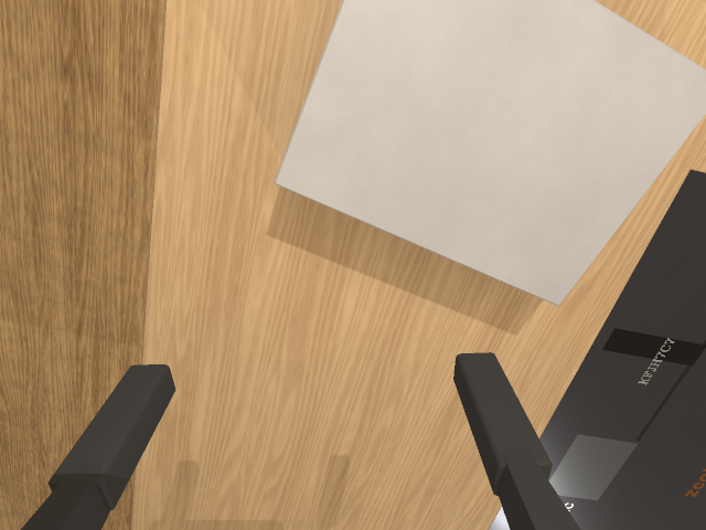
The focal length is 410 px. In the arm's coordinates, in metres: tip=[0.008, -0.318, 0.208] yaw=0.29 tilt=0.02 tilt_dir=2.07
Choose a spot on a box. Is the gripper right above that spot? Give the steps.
Box: pixel (492, 129)
Where the gripper would land: (332, 202)
Offset right in the image ≈ 0.076 m
Offset up in the image ≈ 0.043 m
Image right, in the arm's axes = (cos(yaw), sin(yaw)) = (cos(0.29), sin(0.29)) = (0.958, 0.286)
Image up, in the arm's axes = (-sin(yaw), cos(yaw)) = (-0.286, 0.958)
Move = offset right · image right + offset up · image up = 0.076 · (0.958, 0.286) + 0.043 · (-0.286, 0.958) = (0.061, 0.063) m
Target = tip + move = (0.008, -0.318) + (0.061, 0.063) = (0.069, -0.255) m
Length of the move = √(0.061² + 0.063²) = 0.088 m
Lined up (within 0.02 m)? 0.088 ≥ 0.02, so no
